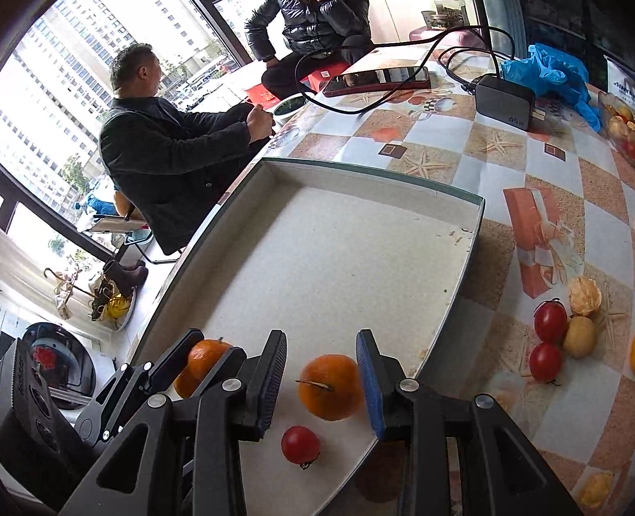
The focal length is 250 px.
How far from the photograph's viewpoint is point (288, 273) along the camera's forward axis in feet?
0.66

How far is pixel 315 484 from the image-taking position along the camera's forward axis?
0.11 m

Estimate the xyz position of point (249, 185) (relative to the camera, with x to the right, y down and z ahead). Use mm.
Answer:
(-67, -72, 240)

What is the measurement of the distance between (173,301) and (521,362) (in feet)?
0.92

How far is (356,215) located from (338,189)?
3.4cm

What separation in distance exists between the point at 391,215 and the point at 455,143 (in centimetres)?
10.9

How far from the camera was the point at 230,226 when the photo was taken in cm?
23.8

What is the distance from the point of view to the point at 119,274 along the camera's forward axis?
125.8 centimetres

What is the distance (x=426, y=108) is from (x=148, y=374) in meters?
0.37

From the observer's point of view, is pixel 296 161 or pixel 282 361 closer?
pixel 282 361

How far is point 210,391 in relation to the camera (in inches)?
2.75

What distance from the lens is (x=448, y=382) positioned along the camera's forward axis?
120 millimetres

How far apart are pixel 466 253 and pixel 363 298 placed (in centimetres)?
7.9

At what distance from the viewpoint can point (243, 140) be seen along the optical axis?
686mm

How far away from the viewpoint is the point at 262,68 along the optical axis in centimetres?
122.0

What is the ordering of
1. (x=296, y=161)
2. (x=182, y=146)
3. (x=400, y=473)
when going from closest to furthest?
(x=400, y=473)
(x=296, y=161)
(x=182, y=146)

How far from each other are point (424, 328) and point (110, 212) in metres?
1.30

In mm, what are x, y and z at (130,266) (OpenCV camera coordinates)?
(-1272, 39, 1387)

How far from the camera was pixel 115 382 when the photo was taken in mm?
123

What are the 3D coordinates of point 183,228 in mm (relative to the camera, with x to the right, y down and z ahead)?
(-487, -112, 828)

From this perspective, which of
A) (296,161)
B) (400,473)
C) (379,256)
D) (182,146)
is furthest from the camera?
(182,146)

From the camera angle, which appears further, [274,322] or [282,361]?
[274,322]

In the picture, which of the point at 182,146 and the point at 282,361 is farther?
the point at 182,146
